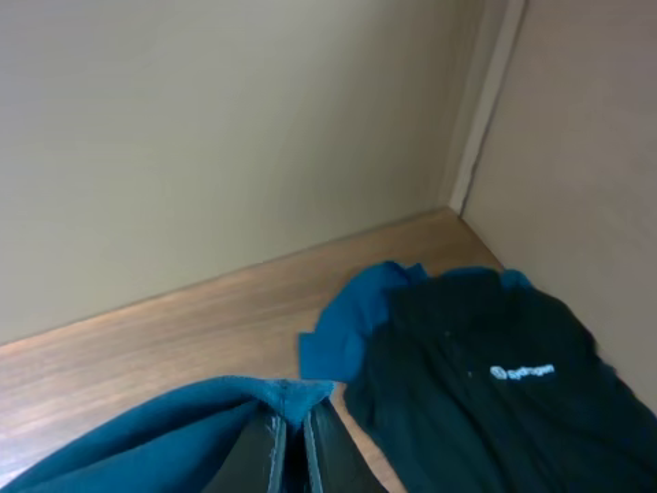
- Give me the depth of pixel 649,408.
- 60.8 centimeters
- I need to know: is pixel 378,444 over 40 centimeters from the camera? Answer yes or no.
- Yes
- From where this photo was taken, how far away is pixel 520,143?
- 71.3 centimeters
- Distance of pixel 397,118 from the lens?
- 70.8 centimeters
